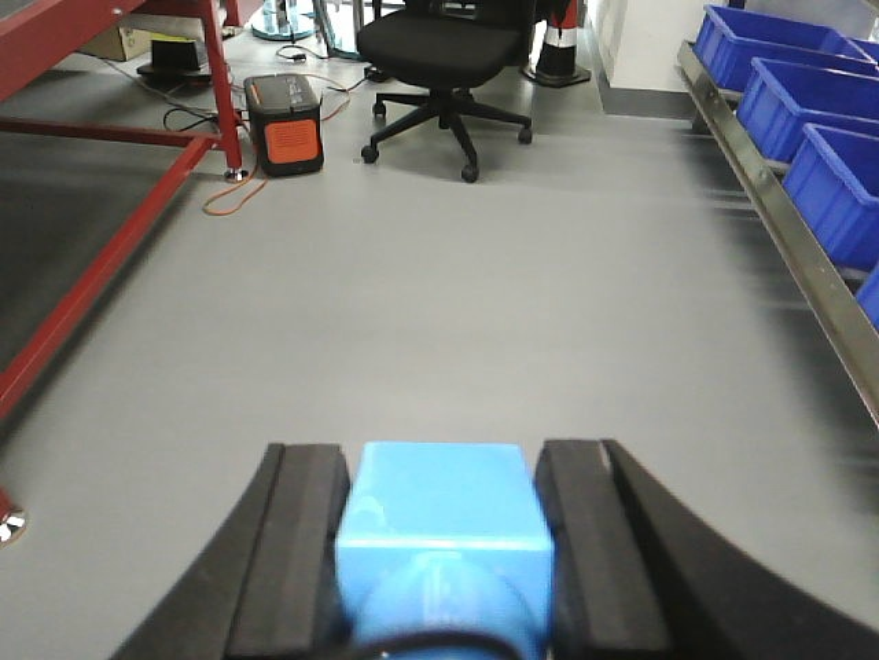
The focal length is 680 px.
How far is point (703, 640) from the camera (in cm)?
7.2
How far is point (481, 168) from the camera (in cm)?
243.4
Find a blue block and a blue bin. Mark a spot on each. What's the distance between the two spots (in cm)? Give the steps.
Blue block: at (444, 542), depth ≈ 9.5 cm
Blue bin: at (831, 182), depth ≈ 148.0 cm
Difference across the image ≈ 90.5 cm
Depth difference = 148.0 − 9.5 = 138.5 cm
Distance = √(difference across the image² + depth difference²) = √(90.5² + 138.5²) = 165.4 cm
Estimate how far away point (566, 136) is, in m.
2.652
